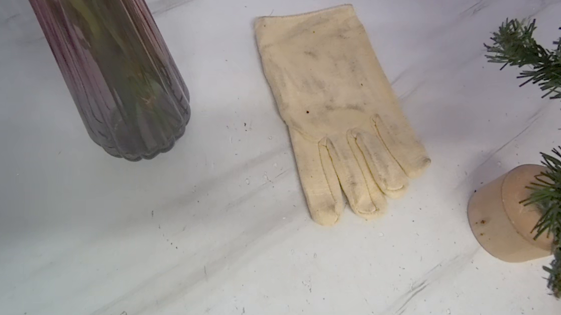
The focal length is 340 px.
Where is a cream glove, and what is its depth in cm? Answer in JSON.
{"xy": [341, 109], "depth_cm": 37.1}
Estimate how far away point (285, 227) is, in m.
0.33
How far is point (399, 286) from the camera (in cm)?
31.3
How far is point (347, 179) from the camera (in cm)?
34.0
